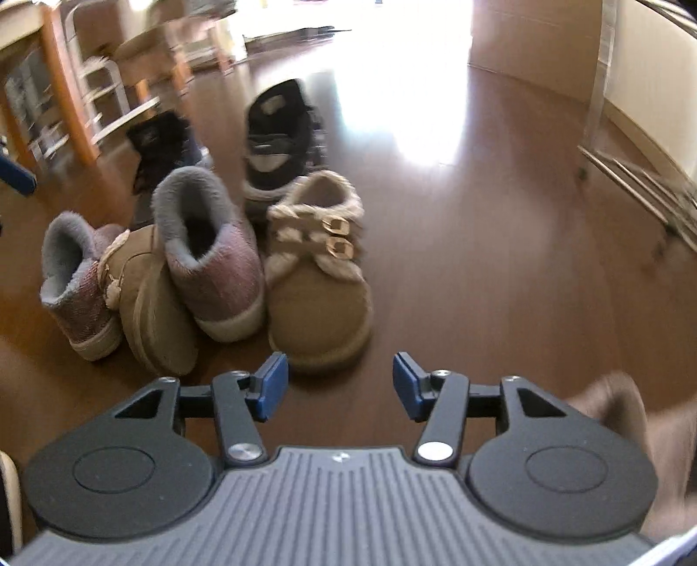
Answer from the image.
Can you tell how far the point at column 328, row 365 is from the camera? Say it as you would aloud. twenty-eight centimetres
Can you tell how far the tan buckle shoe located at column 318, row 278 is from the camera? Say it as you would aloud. twenty-nine centimetres
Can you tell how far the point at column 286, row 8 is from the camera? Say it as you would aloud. two hundred thirty-two centimetres
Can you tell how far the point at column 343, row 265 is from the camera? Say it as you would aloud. twenty-nine centimetres
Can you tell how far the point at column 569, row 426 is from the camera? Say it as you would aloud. five centimetres
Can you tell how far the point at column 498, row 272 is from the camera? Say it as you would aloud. thirty-six centimetres
